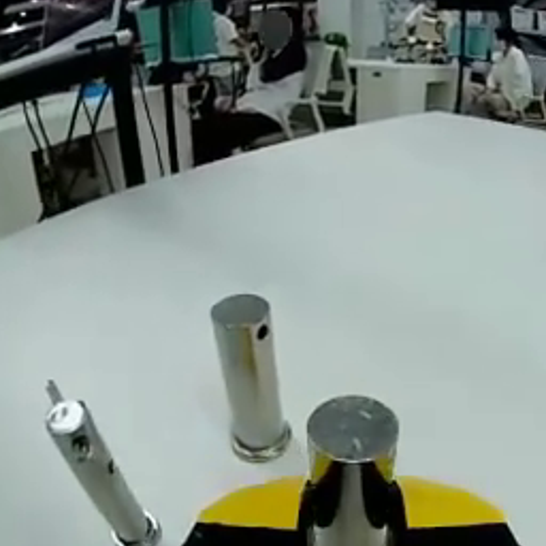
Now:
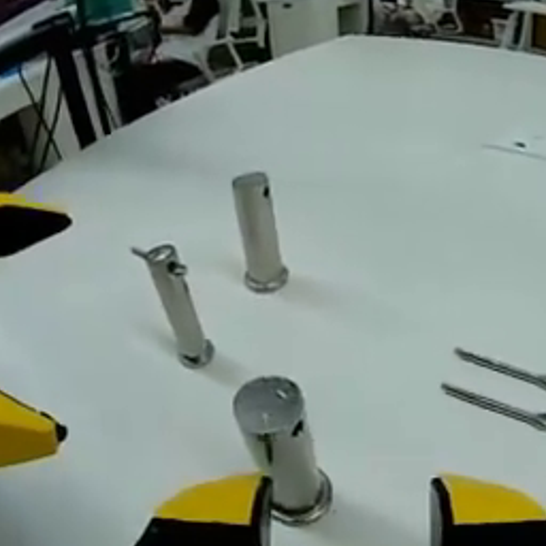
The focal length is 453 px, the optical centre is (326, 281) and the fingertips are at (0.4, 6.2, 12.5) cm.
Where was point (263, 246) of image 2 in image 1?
[261, 390]
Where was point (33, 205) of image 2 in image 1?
out of view
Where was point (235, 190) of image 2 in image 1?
[215, 322]
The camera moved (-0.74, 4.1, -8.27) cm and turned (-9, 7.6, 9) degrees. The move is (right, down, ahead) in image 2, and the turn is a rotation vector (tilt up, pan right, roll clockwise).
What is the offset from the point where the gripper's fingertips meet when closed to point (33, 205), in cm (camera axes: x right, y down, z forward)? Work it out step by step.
Same point in image 1: out of view, so can't triangulate
Depth by eye ≈ 17.2 cm
Right of the camera ≈ -13.3 cm
Down from the camera ≈ -3.4 cm
Offset = (right, down, depth) - fingertips = (-13.3, -3.4, 17.2) - (0.4, 6.2, 12.5) = (-13.7, -9.6, 4.7) cm
Would closing now pinch that exact spot? no
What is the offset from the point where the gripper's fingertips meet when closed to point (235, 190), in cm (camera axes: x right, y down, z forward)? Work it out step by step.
Same point in image 1: (215, 322)
Lens distortion: small
Without the rotation = (215, 322) rotated by (9, -7.6, -9) degrees = (152, 273)
Parallax in x = 152 - 235 = -83 px
Pixels from centre = 152 - 326 = -174 px
Depth = (focal length * move right - pixels from centre * move ahead) / parallax = (453 * (-0.74) - (-174) * (-8.27)) / (-83) = (-335.22 - 1438.98) / (-83) = -1774.2 / (-83) = 21.4 cm
Right of the camera = (x - centre x) * depth / focal length = (235 - 326) * 21.4 / 453 = -4.3 cm
Down from the camera = (y - centre y) * depth / focal length = (190 - 281) * 21.4 / 453 = -4.3 cm
Offset = (right, down, depth) - fingertips = (-4.3, -4.3, 21.4) - (0.4, 6.2, 12.5) = (-4.7, -10.5, 8.9) cm
Would closing now pinch that exact spot? no
